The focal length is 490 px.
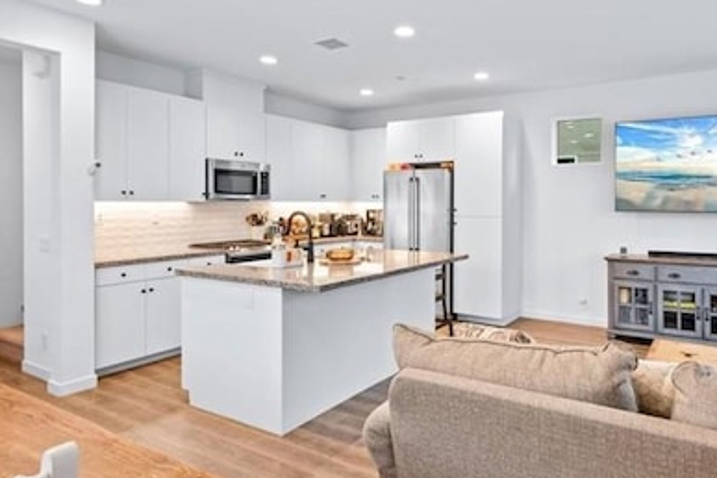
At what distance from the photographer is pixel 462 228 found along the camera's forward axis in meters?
5.42

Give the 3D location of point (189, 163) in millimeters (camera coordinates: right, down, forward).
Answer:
(-1543, -730, 4867)

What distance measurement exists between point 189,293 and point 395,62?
267 centimetres

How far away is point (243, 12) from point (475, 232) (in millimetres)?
3187

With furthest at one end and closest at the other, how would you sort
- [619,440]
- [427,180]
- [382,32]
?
[427,180]
[382,32]
[619,440]

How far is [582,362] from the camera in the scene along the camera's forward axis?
1.45 metres

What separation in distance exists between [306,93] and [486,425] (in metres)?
5.17

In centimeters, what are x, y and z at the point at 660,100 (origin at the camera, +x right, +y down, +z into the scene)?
(309, -141, 453)

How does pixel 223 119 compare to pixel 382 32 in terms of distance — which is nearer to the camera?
pixel 382 32

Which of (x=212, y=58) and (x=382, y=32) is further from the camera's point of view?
(x=212, y=58)

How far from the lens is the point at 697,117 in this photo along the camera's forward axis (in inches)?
166

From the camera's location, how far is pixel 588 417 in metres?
1.30

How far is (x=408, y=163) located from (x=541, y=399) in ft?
15.2

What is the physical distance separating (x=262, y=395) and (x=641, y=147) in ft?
13.6

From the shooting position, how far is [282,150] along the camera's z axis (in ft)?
19.0

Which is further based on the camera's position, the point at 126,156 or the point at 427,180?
the point at 427,180

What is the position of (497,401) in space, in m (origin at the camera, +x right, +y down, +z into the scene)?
(0.42, 0.48, 1.46)

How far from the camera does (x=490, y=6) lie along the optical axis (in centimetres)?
310

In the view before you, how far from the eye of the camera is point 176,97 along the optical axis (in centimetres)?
469

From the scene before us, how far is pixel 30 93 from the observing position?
3968 mm

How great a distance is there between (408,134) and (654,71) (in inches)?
108

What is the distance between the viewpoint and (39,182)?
3980 millimetres

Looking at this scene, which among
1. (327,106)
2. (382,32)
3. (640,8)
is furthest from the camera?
(327,106)
